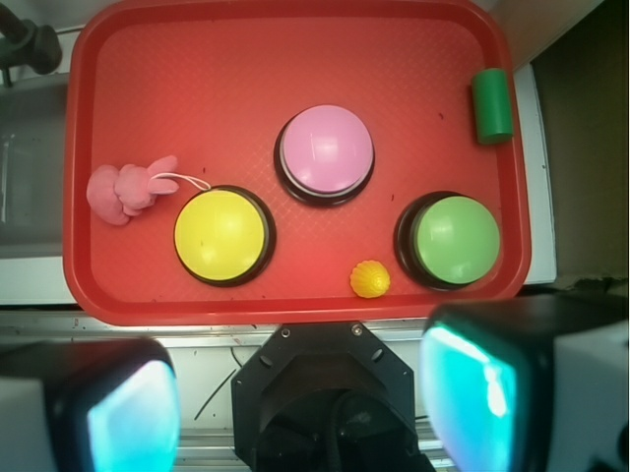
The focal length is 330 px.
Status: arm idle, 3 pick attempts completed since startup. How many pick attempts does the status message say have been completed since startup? The status message says 3 pick attempts have been completed.
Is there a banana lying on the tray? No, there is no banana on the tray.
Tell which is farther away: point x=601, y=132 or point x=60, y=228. point x=60, y=228
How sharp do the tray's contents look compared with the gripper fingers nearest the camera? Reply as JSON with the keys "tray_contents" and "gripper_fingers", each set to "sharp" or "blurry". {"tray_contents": "sharp", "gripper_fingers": "blurry"}
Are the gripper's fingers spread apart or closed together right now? The gripper is open, with its two fingers spread well apart.
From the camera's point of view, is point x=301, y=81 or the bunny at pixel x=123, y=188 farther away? point x=301, y=81
